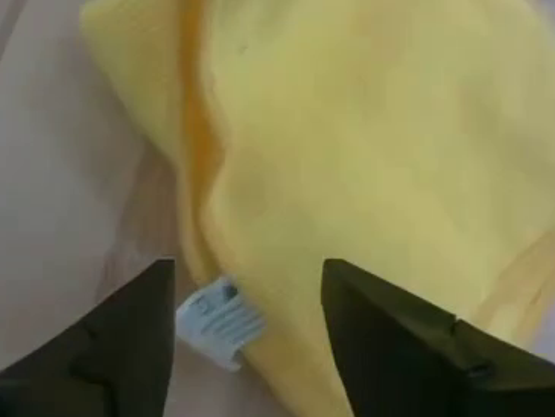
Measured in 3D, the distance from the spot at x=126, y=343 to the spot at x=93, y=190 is 3.0 in.
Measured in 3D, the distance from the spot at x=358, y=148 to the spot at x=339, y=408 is 2.8 in.
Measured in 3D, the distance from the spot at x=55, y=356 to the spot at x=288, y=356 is 3.3 in.
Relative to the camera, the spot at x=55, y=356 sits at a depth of 2.4 in.
